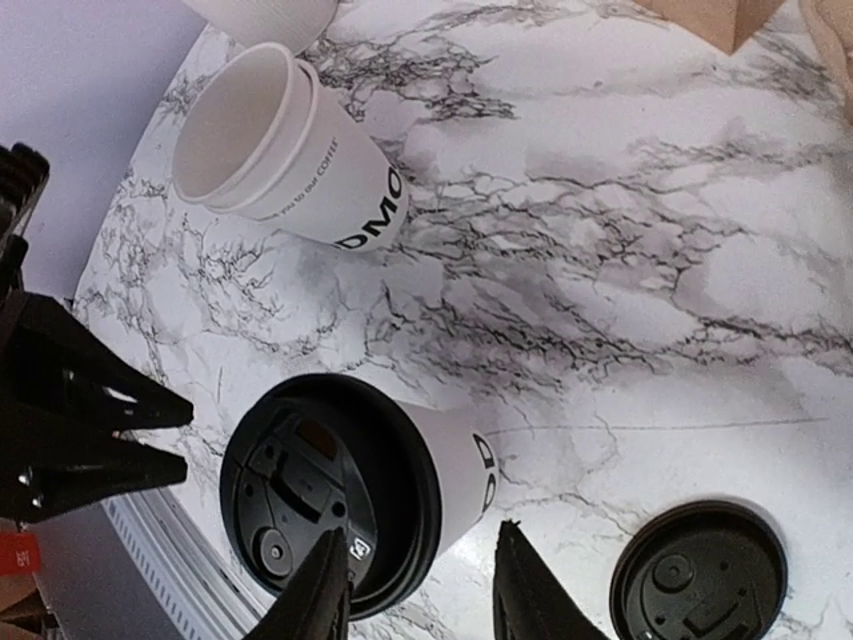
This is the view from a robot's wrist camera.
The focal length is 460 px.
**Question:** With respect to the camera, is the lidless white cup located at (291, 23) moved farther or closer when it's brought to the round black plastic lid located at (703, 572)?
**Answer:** closer

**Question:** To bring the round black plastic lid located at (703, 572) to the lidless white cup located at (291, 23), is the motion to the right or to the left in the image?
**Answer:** left

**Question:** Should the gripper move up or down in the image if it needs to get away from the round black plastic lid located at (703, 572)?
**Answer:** up

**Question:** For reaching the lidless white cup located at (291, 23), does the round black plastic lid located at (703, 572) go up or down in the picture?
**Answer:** up

